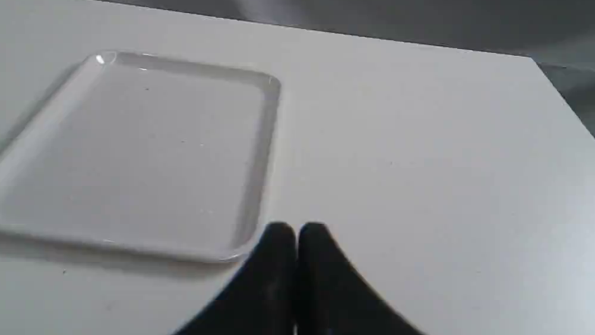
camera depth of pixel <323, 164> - 41.5 centimeters
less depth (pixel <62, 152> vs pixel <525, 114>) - pixel <62, 152>
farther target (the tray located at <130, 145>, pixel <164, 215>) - the tray located at <130, 145>
